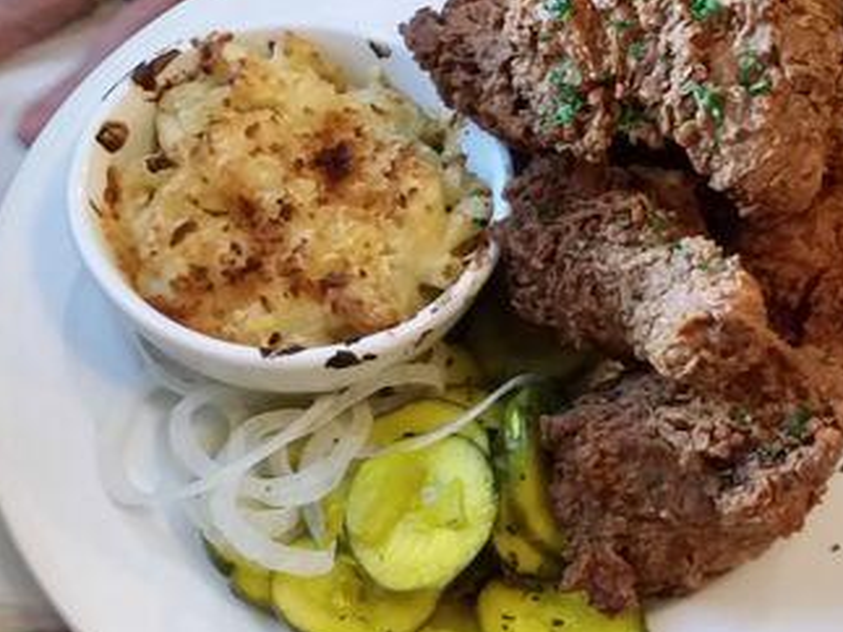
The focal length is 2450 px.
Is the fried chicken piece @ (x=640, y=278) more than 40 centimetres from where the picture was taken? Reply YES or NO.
YES.
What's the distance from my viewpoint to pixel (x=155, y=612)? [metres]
I'd say 0.604 metres.
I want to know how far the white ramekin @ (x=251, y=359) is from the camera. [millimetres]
Around 611 millimetres.
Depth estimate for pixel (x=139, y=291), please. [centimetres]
About 62.8 centimetres from the camera.
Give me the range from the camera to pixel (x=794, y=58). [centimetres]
Roughly 58.1 centimetres.
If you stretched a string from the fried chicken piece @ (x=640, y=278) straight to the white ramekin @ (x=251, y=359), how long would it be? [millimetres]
That's roughly 101 millimetres.
